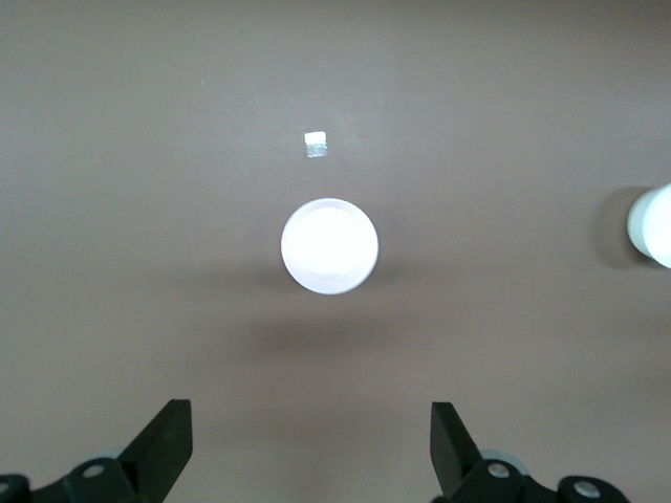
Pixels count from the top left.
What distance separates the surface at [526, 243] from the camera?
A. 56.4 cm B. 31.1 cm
A
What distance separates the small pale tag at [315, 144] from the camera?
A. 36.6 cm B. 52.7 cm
B
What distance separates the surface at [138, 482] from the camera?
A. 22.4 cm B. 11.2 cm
B
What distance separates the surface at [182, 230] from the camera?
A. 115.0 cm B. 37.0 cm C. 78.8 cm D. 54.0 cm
D
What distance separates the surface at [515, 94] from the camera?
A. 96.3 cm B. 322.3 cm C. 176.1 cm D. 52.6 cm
D
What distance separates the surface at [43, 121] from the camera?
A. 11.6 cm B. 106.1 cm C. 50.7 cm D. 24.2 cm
C
